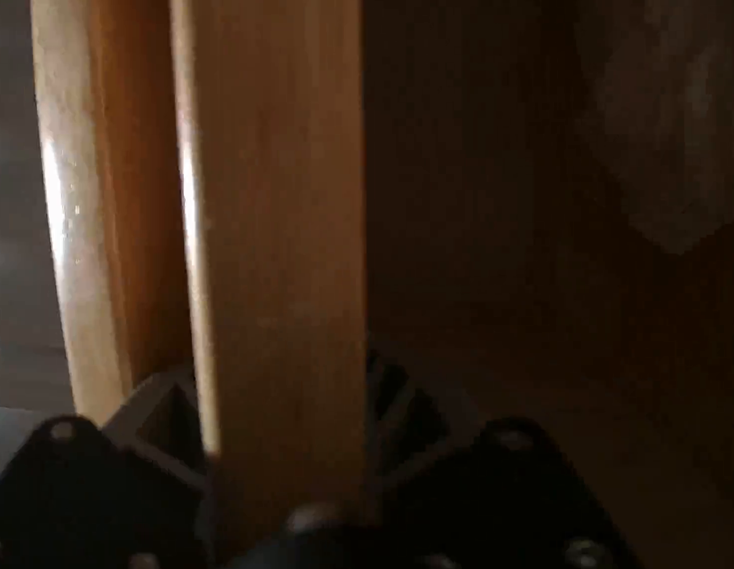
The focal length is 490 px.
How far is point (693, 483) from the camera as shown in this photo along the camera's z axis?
20.2 cm

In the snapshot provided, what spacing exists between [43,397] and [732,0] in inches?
45.38

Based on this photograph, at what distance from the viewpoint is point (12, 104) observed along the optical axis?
77.0 centimetres

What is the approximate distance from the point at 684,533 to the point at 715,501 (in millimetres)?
25

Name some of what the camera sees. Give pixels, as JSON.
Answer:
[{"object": "door", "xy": [279, 56]}]

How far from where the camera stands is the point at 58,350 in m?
0.907

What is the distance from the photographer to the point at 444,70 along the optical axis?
13.01 inches

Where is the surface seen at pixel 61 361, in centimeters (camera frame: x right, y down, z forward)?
(-60.6, 17.0, 90.6)

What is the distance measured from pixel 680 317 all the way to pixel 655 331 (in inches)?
0.82

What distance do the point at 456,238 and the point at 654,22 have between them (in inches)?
9.44

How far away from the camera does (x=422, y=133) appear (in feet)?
1.127

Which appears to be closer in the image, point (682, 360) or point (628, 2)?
point (628, 2)

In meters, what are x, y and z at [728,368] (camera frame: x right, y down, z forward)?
(0.145, 0.036, 0.191)

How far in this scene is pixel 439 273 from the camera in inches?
14.65

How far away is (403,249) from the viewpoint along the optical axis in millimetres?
368

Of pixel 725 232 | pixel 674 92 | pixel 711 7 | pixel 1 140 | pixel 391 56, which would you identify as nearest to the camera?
pixel 711 7

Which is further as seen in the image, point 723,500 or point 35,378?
point 35,378

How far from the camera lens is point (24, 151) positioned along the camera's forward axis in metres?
0.800
